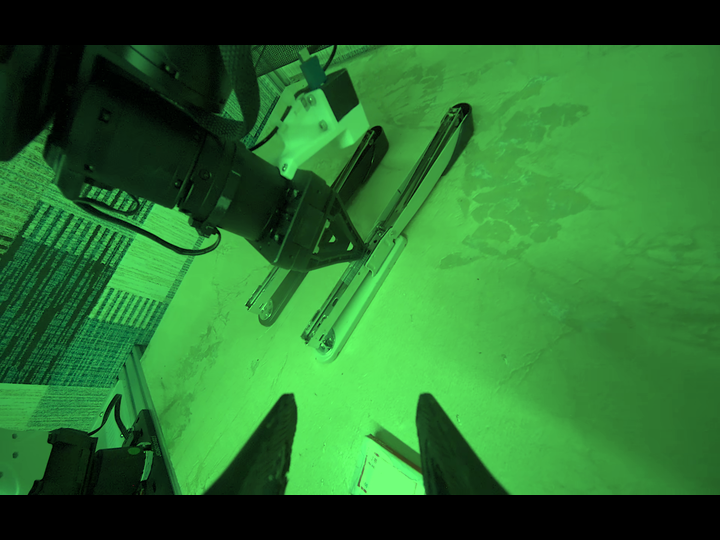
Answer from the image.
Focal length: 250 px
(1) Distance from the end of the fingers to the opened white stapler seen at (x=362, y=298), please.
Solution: 17.1 centimetres
